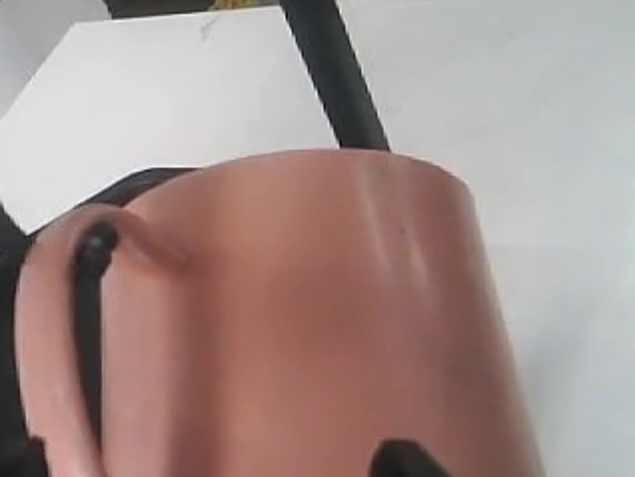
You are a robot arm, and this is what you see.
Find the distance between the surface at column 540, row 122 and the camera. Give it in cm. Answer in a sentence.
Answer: The estimated depth of the surface at column 540, row 122 from the camera is 55 centimetres.
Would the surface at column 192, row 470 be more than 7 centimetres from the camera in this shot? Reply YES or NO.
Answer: YES.
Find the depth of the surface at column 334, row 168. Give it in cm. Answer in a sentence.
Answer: Looking through the camera, the surface at column 334, row 168 is about 18 centimetres away.
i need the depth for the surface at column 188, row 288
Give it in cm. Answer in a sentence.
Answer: The surface at column 188, row 288 lies at roughly 17 centimetres from the camera.
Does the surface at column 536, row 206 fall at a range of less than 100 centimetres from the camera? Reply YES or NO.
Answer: YES.
